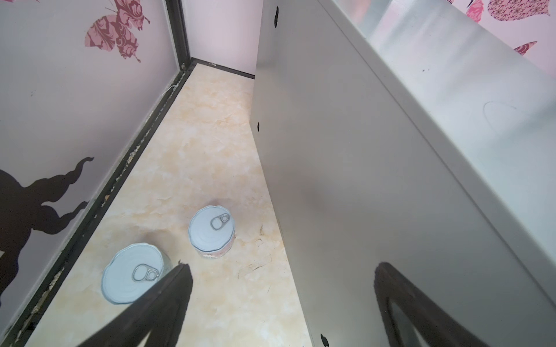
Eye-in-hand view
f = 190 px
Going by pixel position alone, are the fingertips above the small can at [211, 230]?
no
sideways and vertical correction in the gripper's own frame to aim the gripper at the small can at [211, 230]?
left by 0.113 meters; down by 0.148 meters
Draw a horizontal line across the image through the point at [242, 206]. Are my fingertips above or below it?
below
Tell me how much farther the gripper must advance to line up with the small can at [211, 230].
0.183 meters
